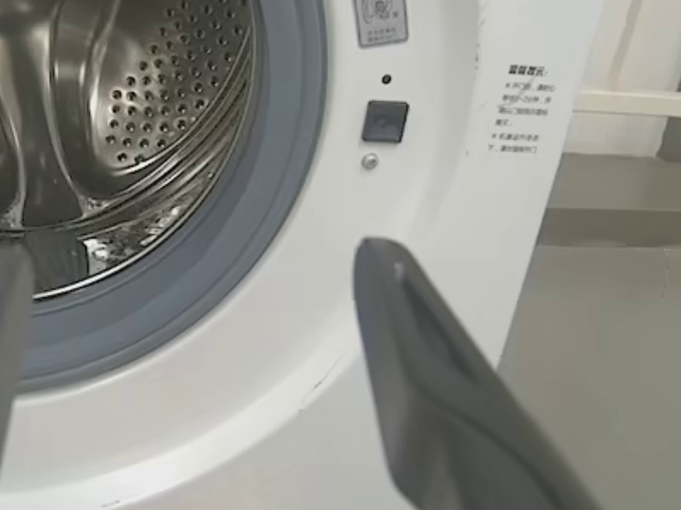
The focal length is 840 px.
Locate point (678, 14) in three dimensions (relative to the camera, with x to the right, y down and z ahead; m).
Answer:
(0.592, -0.427, 1.551)

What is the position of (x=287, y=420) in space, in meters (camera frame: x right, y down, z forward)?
(-0.030, 0.094, 0.480)

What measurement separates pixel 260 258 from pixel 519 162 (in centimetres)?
14.2

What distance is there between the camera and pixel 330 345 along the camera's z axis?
47.7 cm

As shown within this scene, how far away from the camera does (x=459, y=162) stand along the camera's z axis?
43.1 centimetres

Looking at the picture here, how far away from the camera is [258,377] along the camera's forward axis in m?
0.482

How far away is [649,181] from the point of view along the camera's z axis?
1.597 m

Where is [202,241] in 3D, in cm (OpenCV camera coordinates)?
(-7.4, -0.7, 44.8)

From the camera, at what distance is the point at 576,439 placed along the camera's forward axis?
1054 millimetres

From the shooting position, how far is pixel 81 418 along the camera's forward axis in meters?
0.468

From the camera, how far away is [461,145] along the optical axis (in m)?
0.428

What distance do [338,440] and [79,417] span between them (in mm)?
149

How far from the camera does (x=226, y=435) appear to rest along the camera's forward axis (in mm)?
490

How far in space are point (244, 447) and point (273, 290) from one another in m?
0.096

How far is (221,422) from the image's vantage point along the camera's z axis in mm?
490
